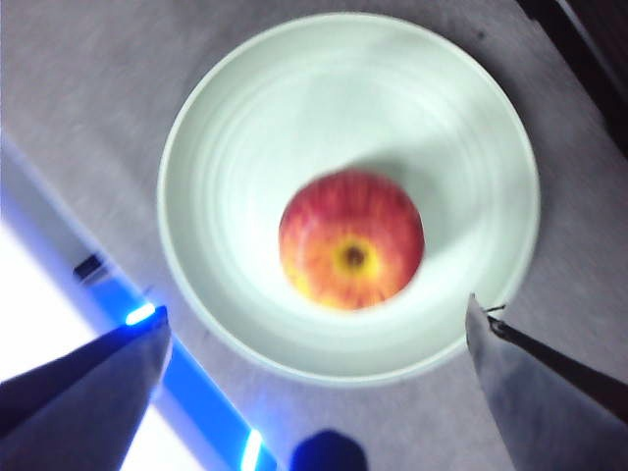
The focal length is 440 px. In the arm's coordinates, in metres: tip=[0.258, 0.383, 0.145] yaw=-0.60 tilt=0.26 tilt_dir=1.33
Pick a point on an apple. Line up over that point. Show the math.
Apple: at (351, 244)
Spot straight below the gripper: (334, 271)
Gap right in the picture ≈ 0.008 m
Gap up in the picture ≈ 0.013 m
Picture right, in the arm's axes = (cos(yaw), sin(yaw)) = (cos(-0.60), sin(-0.60)) = (0.825, -0.565)
Picture up, in the arm's axes = (-sin(yaw), cos(yaw)) = (0.565, 0.825)
Move = gap right · picture right + gap up · picture up = 0.008 · (0.825, -0.565) + 0.013 · (0.565, 0.825) = (0.014, 0.006) m
New position = tip + move = (0.258, 0.383) + (0.014, 0.006) = (0.272, 0.389) m
Distance to move = √(0.014² + 0.006²) = 0.015 m
Lined up already (within 0.02 m)? 0.015 < 0.02, so yes
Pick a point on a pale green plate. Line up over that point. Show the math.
Pale green plate: at (324, 93)
Spot straight below the gripper: (334, 271)
Gap right in the picture ≈ -0.009 m
Gap up in the picture ≈ 0.088 m
Picture right, in the arm's axes = (cos(yaw), sin(yaw)) = (cos(-0.60), sin(-0.60)) = (0.825, -0.565)
Picture up, in the arm's axes = (-sin(yaw), cos(yaw)) = (0.565, 0.825)
Move = gap right · picture right + gap up · picture up = -0.009 · (0.825, -0.565) + 0.088 · (0.565, 0.825) = (0.042, 0.078) m
New position = tip + move = (0.258, 0.383) + (0.042, 0.078) = (0.300, 0.461) m
Distance to move = √(0.042² + 0.078²) = 0.089 m
Lined up already (within 0.02 m)? 0.089 ≥ 0.02, so no
